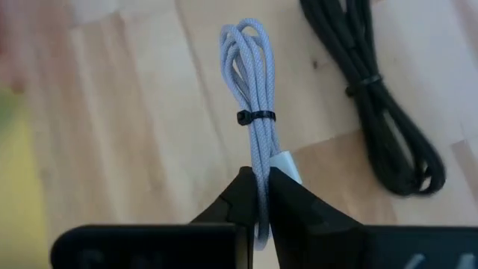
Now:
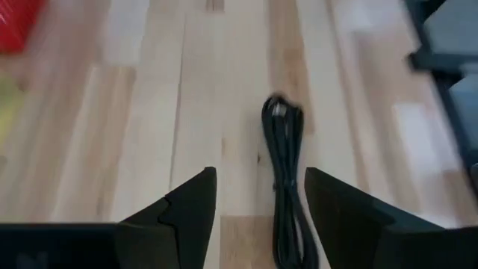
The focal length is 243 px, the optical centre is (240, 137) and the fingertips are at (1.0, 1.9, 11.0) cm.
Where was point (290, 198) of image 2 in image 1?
[378, 98]
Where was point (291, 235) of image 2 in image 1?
[392, 145]
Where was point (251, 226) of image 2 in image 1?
[333, 150]
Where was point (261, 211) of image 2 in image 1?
[340, 129]
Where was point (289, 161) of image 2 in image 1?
[362, 47]
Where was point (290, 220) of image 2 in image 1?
[385, 127]
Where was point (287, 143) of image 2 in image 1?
[351, 23]
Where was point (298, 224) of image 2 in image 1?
[397, 128]
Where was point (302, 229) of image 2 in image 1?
[406, 133]
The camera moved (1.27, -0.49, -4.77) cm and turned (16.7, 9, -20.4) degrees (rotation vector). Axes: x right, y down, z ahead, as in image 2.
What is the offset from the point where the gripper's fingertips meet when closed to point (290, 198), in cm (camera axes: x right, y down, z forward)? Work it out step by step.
Same point in image 1: (378, 98)
Lens distortion: small
Corrected for the turn = (378, 98) rotated by (-16.7, -9, 20.4) degrees = (327, 210)
Shift in x = 327 − 290 = 37 px
Pixels from centre = 327 − 240 = 87 px
Depth = (focal length × move right − pixels from centre × move ahead) ÷ shift = (243 × 1.27 − 87 × (-4.77)) ÷ 37 = (308.61 − (-414.99)) ÷ 37 = 723.6 ÷ 37 = 19.6 cm
Right of the camera = (x − centre x) × depth ÷ focal length = (290 − 240) × 19.6 ÷ 243 = 4.0 cm
Down from the camera = (y − centre y) × depth ÷ focal length = (198 − 137) × 19.6 ÷ 243 = 4.9 cm
From the fingertips = (right, down, depth) − fingertips = (4.0, 4.9, 19.6) − (1.0, 1.9, 11.0) = (3.0, 3.0, 8.6) cm
Would the fingertips close on that exact spot? no
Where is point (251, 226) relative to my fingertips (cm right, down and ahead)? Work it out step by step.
Same point in image 1: (333, 150)
Lens distortion: small
Corrected for the turn = (333, 150) rotated by (-16.7, -9, 20.4) degrees = (274, 247)
Shift in x = 274 − 251 = 23 px
Pixels from centre = 274 − 240 = 34 px
Depth = (focal length × move right − pixels from centre × move ahead) ÷ shift = (243 × 1.27 − 34 × (-4.77)) ÷ 23 = (308.61 − (-162.18)) ÷ 23 = 470.79 ÷ 23 = 20.5 cm
Right of the camera = (x − centre x) × depth ÷ focal length = (251 − 240) × 20.5 ÷ 243 = 0.9 cm
Down from the camera = (y − centre y) × depth ÷ focal length = (226 − 137) × 20.5 ÷ 243 = 7.5 cm
From the fingertips = (right, down, depth) − fingertips = (0.9, 7.5, 20.5) − (1.0, 1.9, 11.0) = (-0.1, 5.6, 9.5) cm
Would the fingertips close on that exact spot? no
